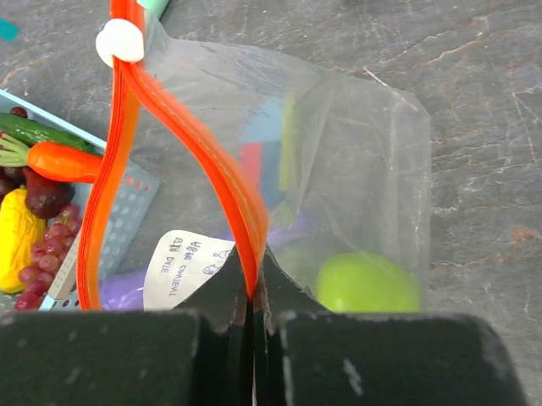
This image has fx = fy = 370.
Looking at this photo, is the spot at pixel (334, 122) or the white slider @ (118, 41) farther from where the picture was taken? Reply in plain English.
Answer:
Out of the spot at pixel (334, 122) and the white slider @ (118, 41), the one further from the camera is the spot at pixel (334, 122).
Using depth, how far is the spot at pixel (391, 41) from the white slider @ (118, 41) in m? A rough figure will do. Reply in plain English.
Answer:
The spot at pixel (391, 41) and the white slider @ (118, 41) are 0.31 metres apart.
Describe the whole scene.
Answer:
A clear plastic bag with an orange zip edge and a white slider lies on a grey, stone-look surface, with a round green item and some colourful things seen through it. To the left, a light blue basket holds grapes and other colourful produce. Black gripper fingers reach in from the bottom, meeting at the bag's orange edge.
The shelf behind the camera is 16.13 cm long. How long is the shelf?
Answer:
16.13 cm
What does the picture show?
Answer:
A black gripper is at the orange-edged opening of a clear zip bag on a grey surface, beside a basket of produce.
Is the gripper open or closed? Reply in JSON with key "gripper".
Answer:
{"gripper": "closed"}
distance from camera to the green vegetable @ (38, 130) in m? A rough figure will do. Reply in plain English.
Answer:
The green vegetable @ (38, 130) sits 0.41 metres from the camera.
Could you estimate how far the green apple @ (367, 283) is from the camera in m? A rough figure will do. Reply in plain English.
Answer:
The green apple @ (367, 283) appears at a camera distance of 0.28 metres.
